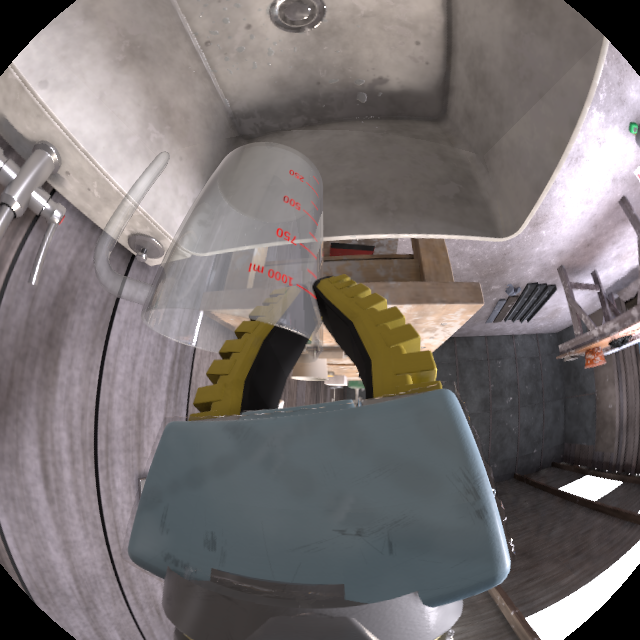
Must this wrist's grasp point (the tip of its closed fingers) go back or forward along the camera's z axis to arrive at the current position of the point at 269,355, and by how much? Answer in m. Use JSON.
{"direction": "back", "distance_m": 0.040}

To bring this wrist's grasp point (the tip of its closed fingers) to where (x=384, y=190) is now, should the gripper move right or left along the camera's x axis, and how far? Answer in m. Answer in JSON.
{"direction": "right", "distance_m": 0.094}

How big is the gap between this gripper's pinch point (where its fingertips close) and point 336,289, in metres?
0.026

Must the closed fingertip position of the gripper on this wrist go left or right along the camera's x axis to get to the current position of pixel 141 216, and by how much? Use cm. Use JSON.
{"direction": "left", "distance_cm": 23.4}

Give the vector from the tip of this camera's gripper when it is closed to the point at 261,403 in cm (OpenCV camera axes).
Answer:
(-1.9, 4.1, -5.3)

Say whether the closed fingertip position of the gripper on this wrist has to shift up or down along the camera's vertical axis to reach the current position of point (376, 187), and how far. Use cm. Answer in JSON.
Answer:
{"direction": "up", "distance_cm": 18.0}

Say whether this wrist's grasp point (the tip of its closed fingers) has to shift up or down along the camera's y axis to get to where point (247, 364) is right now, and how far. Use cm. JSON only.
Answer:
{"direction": "down", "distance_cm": 2.6}

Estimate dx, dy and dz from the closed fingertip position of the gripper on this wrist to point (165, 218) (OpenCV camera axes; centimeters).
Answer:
(-21.3, -13.3, 13.0)

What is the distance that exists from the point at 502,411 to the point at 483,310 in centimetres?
199.9

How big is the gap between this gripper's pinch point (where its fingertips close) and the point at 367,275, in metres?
0.413

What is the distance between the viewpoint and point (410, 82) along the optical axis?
26.7cm

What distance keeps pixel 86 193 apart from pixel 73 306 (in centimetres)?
15.8

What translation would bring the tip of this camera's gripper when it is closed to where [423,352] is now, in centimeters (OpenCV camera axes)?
(3.5, 1.9, -7.0)

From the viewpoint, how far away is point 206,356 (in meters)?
0.552

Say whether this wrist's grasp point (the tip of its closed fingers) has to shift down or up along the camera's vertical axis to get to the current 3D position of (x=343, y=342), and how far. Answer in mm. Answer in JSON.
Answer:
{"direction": "down", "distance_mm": 20}

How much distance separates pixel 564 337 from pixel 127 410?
222.91 inches

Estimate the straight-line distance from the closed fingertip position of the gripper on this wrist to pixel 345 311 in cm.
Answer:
4.1

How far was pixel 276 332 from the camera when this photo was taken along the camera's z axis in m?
0.106

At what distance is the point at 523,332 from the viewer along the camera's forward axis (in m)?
3.274

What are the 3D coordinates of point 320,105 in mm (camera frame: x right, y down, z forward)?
(1, -417, 341)
